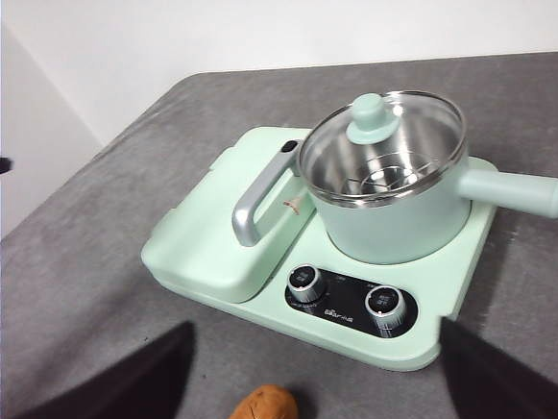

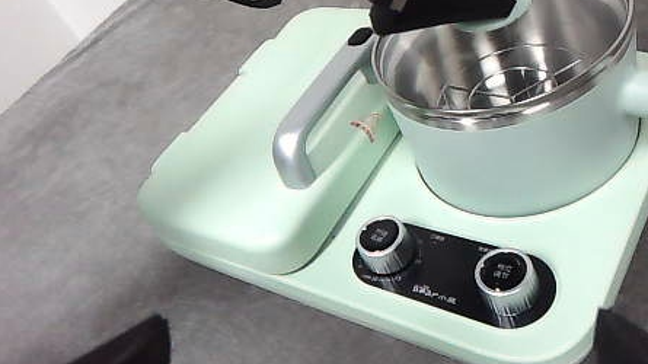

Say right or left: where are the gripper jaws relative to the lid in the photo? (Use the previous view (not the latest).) Left.
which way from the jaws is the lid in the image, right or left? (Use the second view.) Right.
